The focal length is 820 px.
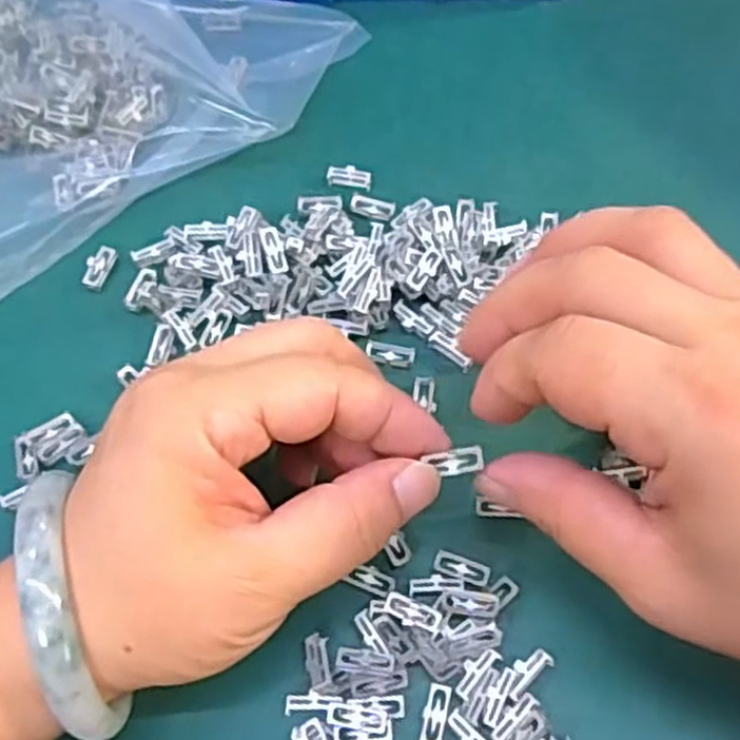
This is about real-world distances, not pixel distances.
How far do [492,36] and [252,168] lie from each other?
4.70 inches

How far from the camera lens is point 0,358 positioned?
29.0 centimetres

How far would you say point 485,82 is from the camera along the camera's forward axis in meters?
0.34

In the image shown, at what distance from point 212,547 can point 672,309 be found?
0.12m

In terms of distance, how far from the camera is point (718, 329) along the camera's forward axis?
0.17m

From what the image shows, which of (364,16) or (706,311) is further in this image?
(364,16)

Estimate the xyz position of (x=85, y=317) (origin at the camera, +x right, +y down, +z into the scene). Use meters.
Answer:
(-0.102, -0.019, 0.296)

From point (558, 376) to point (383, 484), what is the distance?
0.170ft

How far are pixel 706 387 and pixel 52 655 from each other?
0.15 metres

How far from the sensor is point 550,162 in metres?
0.31

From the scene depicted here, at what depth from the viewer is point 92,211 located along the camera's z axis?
0.31 m

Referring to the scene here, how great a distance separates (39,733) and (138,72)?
9.92 inches

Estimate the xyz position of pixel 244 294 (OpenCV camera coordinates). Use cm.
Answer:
(-4.4, -2.6, 28.9)

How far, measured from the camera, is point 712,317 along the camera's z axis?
0.586ft

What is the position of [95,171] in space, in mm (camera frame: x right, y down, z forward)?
(-106, -77, 320)

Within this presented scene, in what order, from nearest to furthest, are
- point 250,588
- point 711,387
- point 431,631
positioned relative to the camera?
point 711,387 → point 250,588 → point 431,631

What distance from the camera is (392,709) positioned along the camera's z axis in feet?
0.75

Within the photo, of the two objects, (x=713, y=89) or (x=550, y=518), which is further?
(x=713, y=89)

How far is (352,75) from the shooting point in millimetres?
336

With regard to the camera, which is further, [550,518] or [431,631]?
[431,631]

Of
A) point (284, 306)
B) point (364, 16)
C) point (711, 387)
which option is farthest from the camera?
point (364, 16)

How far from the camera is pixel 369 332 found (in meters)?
0.28

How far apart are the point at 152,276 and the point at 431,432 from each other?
0.13 metres
